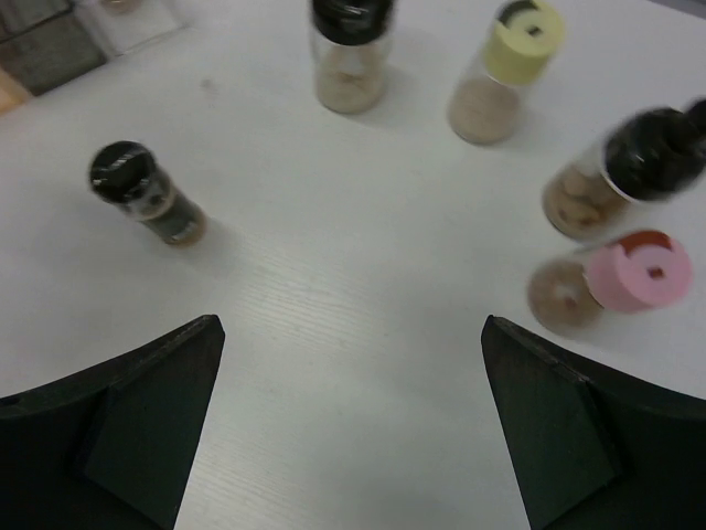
**How far should you strafe to line up with the pink-capped jar, in inches?**
right by 6.6

**Figure out whether the rounder black-capped bottle at (x=126, y=176) lies left or right of the hand.**
left

**How far to go forward till I'm level with the pink-capped jar, in inches? Digits only.**
3.1

**What's the remaining forward stroke to the rounder black-capped bottle at (x=126, y=176), in inches? Digits only.**
4.9

